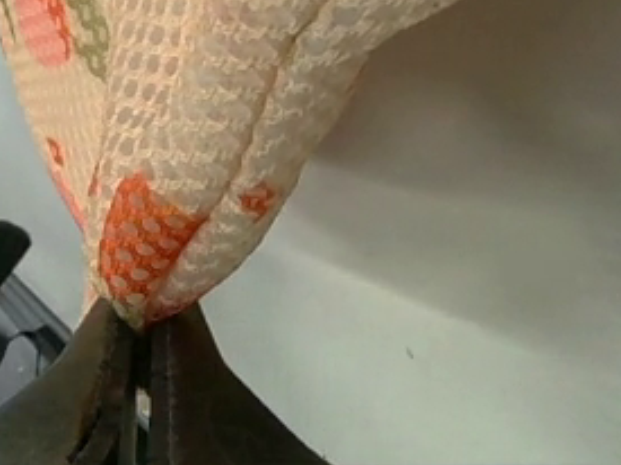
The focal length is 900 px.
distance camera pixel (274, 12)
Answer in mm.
Roughly 92 millimeters.
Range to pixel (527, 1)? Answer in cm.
Roughly 16.1 centimeters.
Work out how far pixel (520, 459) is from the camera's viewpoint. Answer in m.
Roughly 0.220 meters.
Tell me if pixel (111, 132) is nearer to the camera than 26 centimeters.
Yes.
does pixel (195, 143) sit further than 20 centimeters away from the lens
No.
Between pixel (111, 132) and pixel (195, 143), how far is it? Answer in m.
Roughly 0.022 meters.
